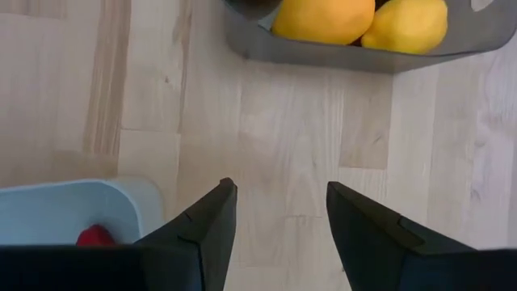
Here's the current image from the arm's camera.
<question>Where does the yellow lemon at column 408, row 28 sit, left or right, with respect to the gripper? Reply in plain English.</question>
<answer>To center on the yellow lemon at column 408, row 28, the arm must translate right.</answer>
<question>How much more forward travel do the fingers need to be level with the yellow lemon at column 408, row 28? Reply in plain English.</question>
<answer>In the gripper's forward direction, the gap from the tips to the yellow lemon at column 408, row 28 measures 4.4 inches.</answer>
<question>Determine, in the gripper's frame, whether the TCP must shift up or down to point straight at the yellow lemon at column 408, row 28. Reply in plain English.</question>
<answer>In the end effector's frame, pointing straight at the yellow lemon at column 408, row 28 requires the gripper to move up.</answer>
